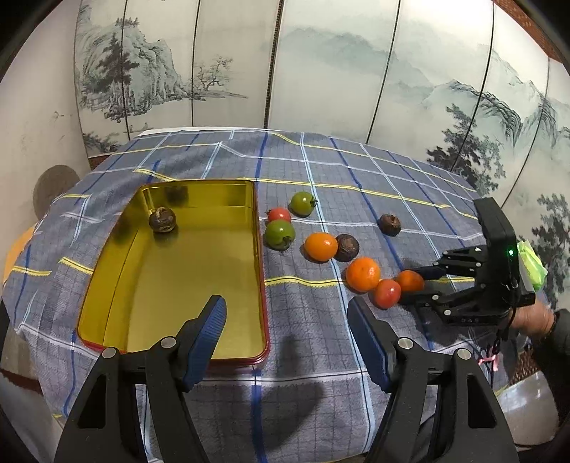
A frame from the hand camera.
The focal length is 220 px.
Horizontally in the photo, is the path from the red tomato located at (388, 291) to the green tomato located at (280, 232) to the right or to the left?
left
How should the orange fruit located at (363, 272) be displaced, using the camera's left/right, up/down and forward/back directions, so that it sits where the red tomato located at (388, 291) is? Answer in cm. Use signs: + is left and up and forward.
-2.8, -2.1, -1.1
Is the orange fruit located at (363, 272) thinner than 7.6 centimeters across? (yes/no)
Yes
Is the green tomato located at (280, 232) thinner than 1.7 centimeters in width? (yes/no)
No
